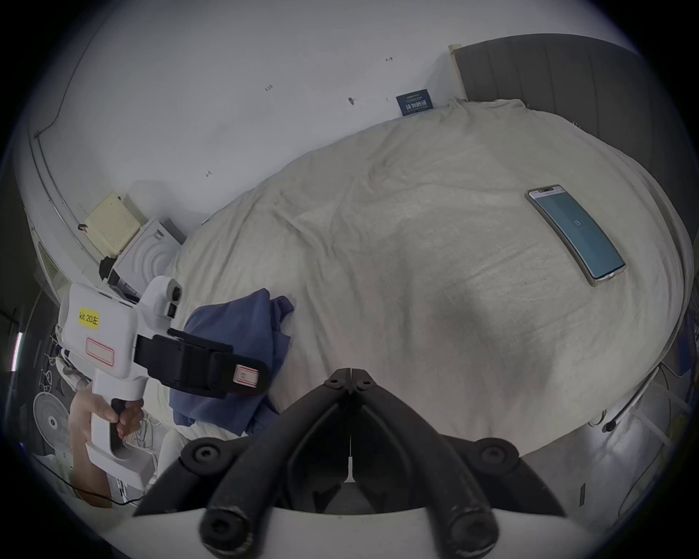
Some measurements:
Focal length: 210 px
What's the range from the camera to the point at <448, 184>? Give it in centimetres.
28.8 centimetres.

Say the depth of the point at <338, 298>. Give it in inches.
9.7 inches.

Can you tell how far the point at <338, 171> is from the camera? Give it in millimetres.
516 millimetres.

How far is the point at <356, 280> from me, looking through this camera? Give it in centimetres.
25.0 centimetres.

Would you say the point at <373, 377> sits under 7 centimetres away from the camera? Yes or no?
No.

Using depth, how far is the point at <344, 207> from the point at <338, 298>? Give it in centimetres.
15.8 centimetres.

